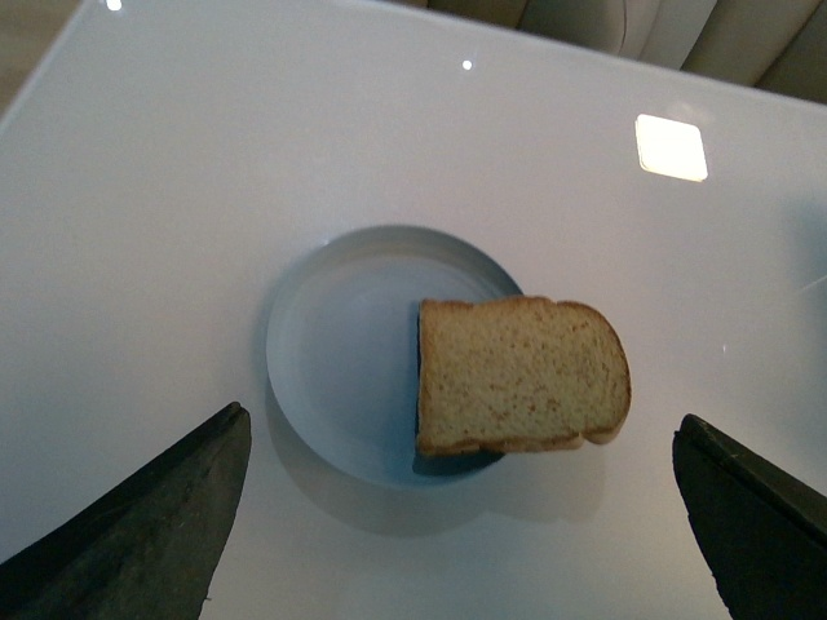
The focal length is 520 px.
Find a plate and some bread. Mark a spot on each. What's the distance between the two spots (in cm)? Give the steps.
Plate: at (343, 342), depth ≈ 37.9 cm
Bread: at (523, 373), depth ≈ 35.0 cm
Offset across the image ≈ 12.8 cm
Depth offset = 37.9 - 35.0 = 2.9 cm
Total distance = sqrt(offset across the image^2 + depth offset^2) = sqrt(12.8^2 + 2.9^2) = 13.1 cm
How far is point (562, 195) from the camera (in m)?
0.494
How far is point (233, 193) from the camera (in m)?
0.433
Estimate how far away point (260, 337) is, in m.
0.373
